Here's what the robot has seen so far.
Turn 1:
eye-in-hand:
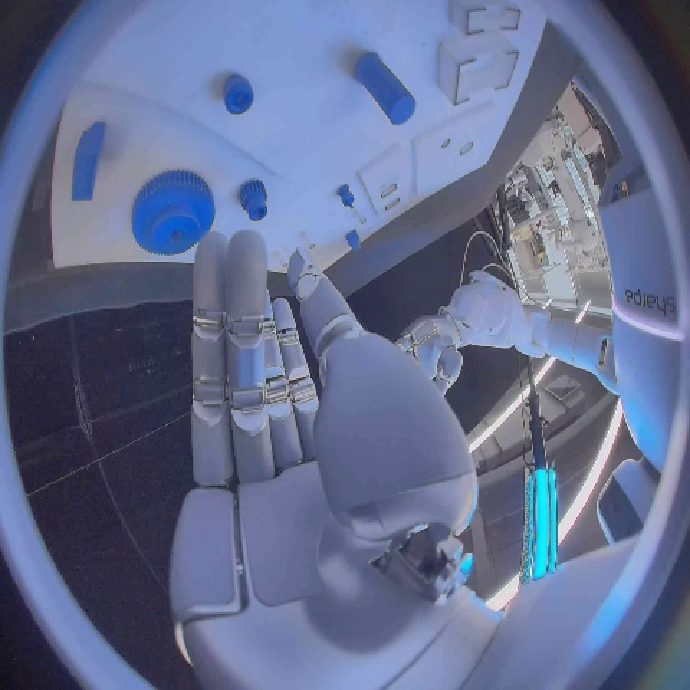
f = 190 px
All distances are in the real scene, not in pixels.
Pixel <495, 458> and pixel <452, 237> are 118.8 in apart.
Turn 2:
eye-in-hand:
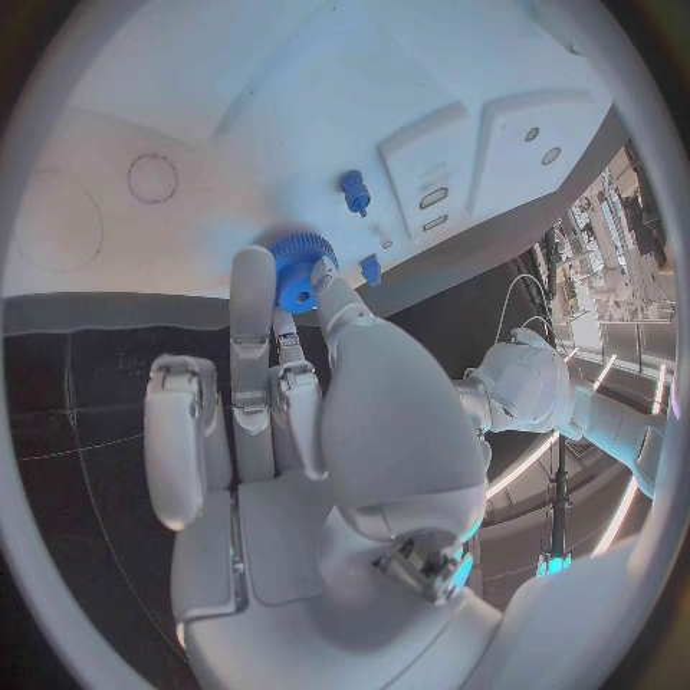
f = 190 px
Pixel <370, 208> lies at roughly 5.0 in from the camera.
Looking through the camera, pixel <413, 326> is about 25.8 in away.
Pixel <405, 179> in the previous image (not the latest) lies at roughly 8.1 in from the camera.
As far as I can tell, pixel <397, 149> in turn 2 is 3.1 in from the camera.
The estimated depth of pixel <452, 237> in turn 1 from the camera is 25.7 in.
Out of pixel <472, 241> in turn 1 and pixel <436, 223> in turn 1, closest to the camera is pixel <436, 223> in turn 1.
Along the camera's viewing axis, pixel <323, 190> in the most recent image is 3.9 in out.
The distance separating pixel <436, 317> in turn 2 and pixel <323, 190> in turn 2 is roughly 24.3 in.
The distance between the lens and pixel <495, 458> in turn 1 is 86.4 in.
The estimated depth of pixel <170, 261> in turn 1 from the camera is 5.3 in.
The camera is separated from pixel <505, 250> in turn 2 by 13.2 in.
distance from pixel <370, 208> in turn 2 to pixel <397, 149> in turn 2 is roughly 1.9 in
